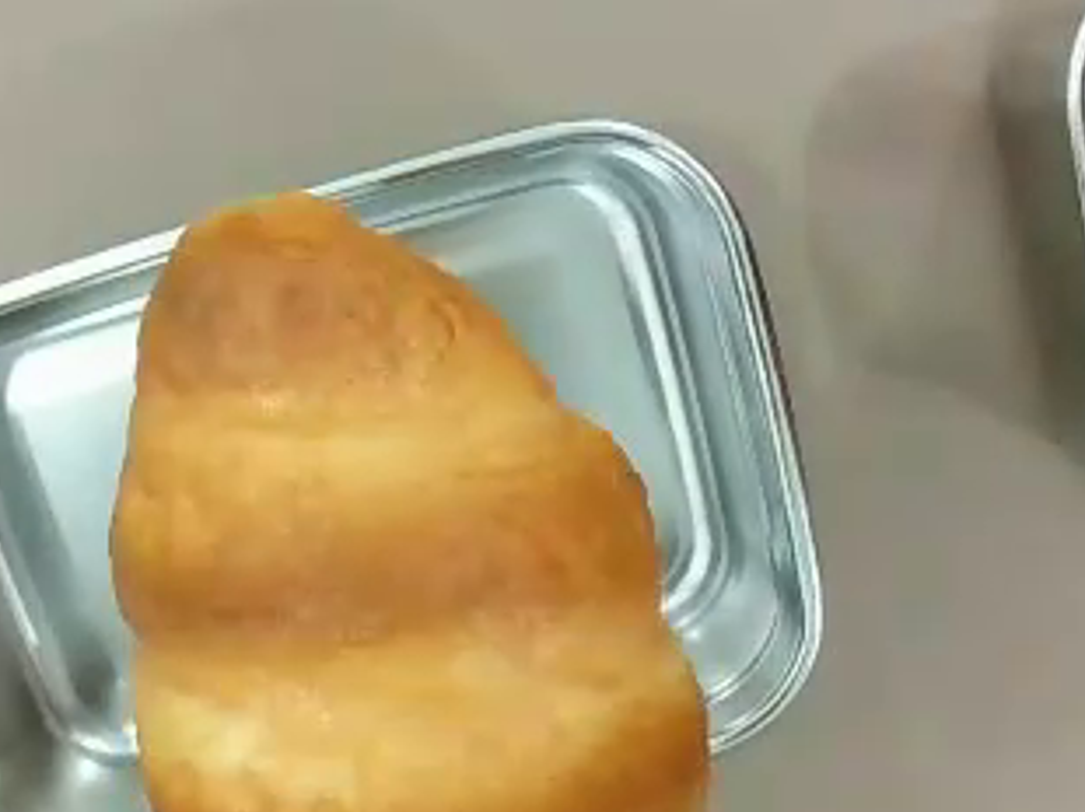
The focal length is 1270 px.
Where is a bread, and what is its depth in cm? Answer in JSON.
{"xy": [425, 736], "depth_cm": 9.1}
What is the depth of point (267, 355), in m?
0.097
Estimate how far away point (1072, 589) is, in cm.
30.1
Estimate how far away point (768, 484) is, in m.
0.239
